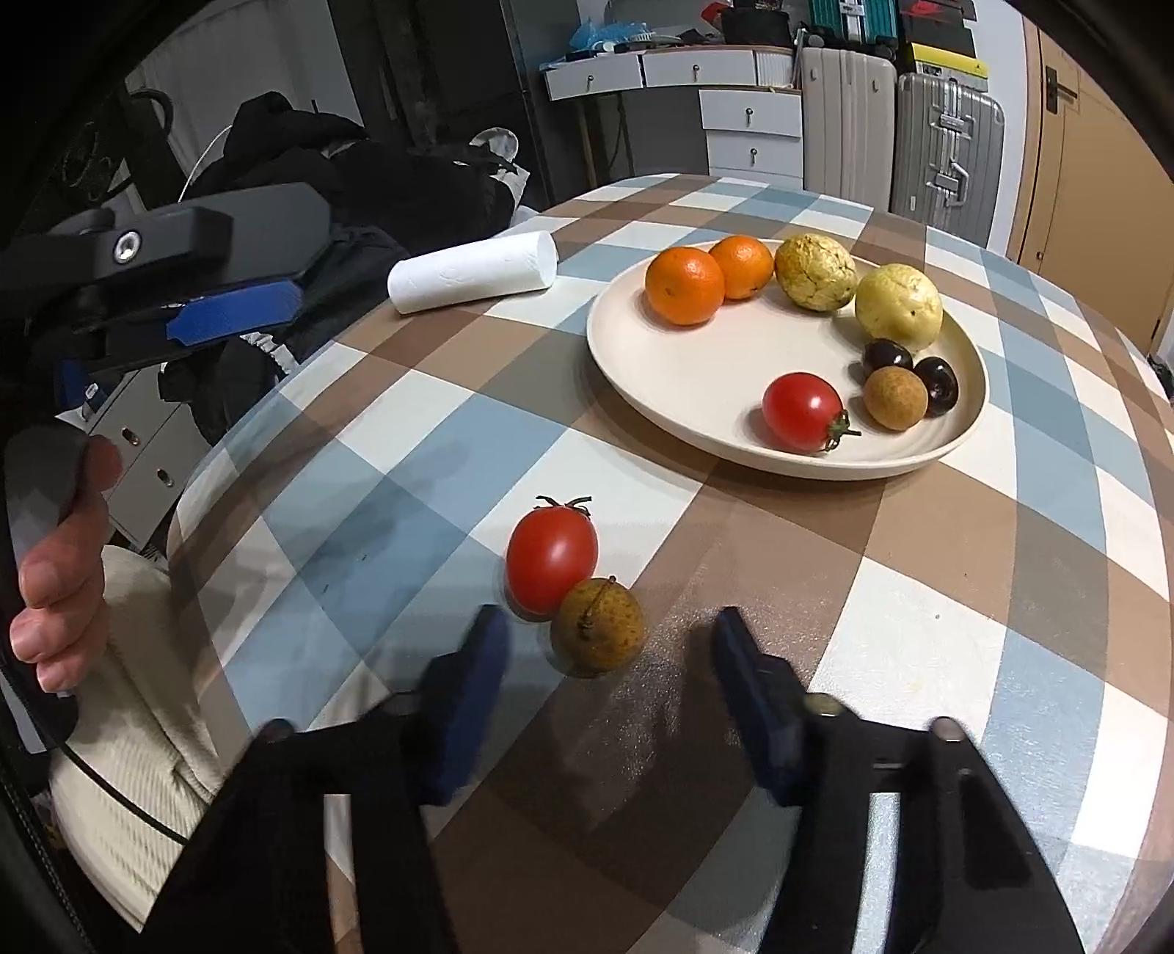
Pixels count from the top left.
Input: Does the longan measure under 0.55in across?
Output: No
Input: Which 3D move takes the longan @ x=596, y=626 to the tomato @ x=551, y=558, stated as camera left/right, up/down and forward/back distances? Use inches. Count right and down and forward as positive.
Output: (-0.6, -0.7, 0.6)
